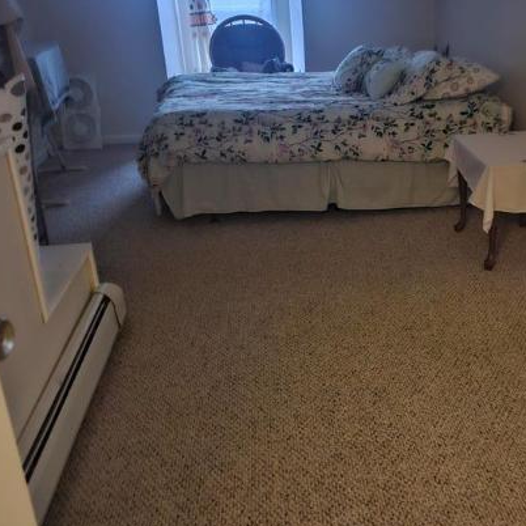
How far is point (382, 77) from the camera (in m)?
3.535
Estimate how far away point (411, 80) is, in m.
3.311
